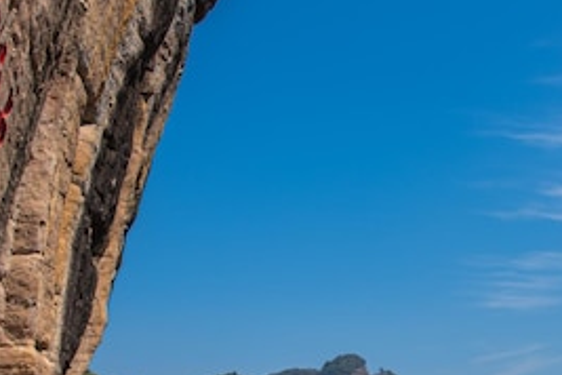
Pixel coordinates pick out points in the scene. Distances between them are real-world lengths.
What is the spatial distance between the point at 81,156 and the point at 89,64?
85 centimetres

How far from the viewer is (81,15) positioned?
7634mm

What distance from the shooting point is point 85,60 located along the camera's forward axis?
25.9 ft

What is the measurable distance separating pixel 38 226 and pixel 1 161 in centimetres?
110

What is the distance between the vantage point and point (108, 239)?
10.4 m

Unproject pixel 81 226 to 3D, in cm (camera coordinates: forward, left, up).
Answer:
(873, 181, -38)

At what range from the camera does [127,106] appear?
9.51m

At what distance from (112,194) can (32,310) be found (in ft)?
8.94

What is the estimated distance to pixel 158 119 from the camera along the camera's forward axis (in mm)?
10994

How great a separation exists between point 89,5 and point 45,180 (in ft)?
4.72

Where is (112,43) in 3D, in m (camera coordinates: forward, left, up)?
(8.38, 1.43, 1.22)

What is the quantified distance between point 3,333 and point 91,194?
80.0 inches

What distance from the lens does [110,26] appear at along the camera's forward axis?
27.0 feet

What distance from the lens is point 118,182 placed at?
396 inches

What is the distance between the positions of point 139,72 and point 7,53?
372 cm

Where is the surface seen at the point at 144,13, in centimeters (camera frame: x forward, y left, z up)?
(885, 122, 156)

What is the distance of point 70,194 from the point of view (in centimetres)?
836

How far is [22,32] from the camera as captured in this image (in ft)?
20.0
